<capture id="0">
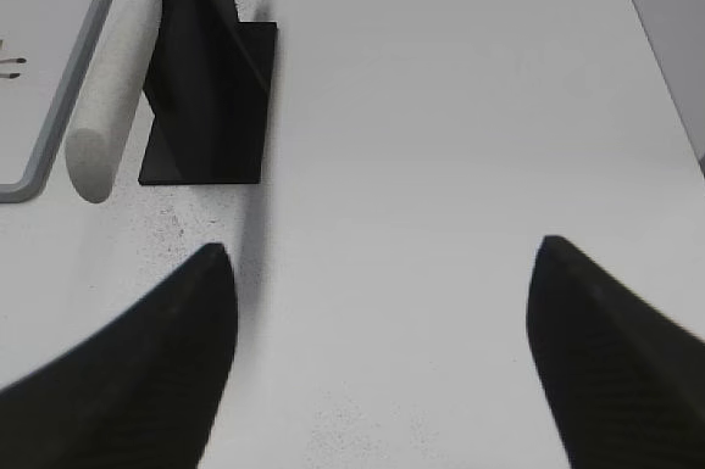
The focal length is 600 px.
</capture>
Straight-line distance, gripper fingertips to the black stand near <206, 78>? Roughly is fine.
It measures 30 cm.

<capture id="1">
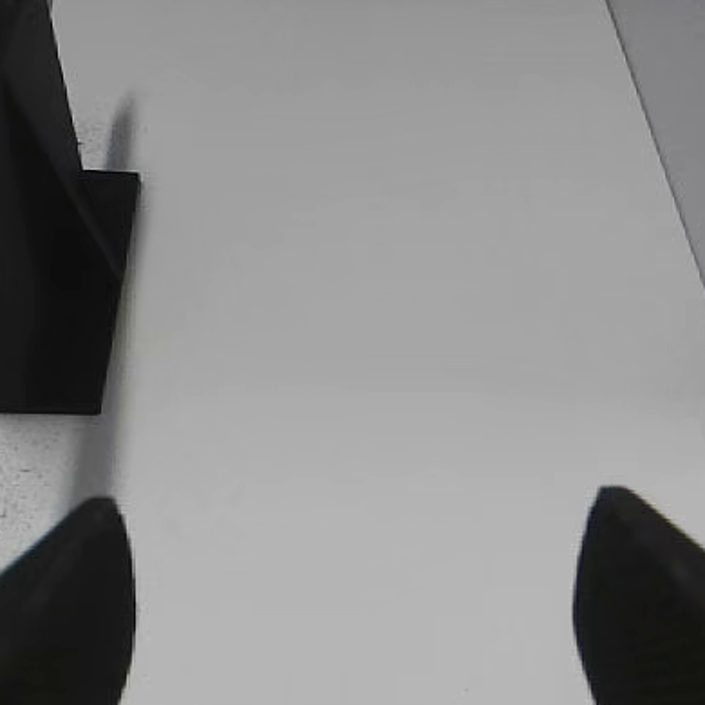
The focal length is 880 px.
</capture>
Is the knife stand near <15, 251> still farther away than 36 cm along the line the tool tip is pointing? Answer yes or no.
No.

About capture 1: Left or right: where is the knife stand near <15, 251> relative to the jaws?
I'd say left.

